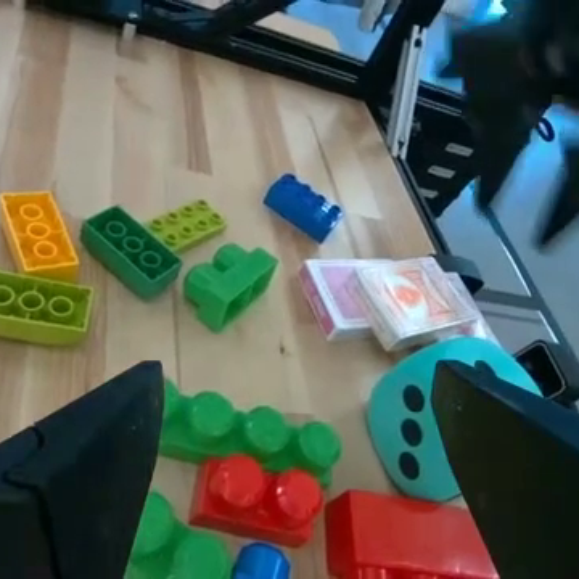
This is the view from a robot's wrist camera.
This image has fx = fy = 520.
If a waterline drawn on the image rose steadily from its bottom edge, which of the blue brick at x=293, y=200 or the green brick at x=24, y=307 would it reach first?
the green brick
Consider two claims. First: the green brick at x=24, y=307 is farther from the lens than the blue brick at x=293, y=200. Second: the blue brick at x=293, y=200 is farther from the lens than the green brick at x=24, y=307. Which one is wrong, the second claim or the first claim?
the first claim
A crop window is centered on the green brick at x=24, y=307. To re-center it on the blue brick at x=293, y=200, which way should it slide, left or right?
right
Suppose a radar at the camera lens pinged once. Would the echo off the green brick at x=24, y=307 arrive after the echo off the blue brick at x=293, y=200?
no
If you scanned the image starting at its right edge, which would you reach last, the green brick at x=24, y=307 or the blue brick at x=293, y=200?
the green brick
